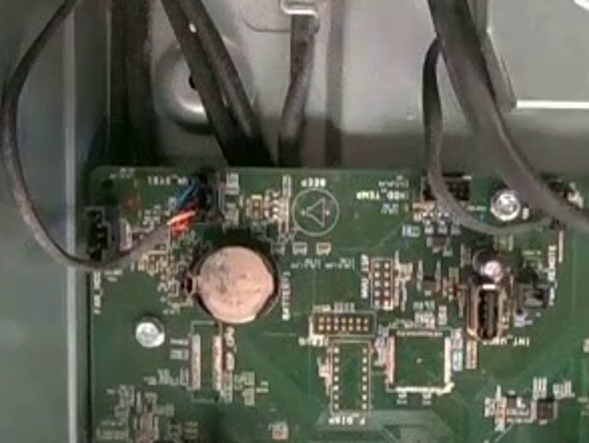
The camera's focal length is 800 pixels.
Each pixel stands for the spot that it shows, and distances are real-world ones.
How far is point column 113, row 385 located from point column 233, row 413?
That's roughly 3.4 cm.
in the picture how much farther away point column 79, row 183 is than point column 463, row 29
8.2 cm.
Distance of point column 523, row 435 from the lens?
I'd say 21.2 cm.
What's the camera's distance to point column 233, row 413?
Looks like 22.1 cm.
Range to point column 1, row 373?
About 18.1 cm from the camera.
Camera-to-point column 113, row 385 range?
The camera is 22.4 cm from point column 113, row 385.
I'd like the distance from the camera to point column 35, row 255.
Around 19.6 cm.
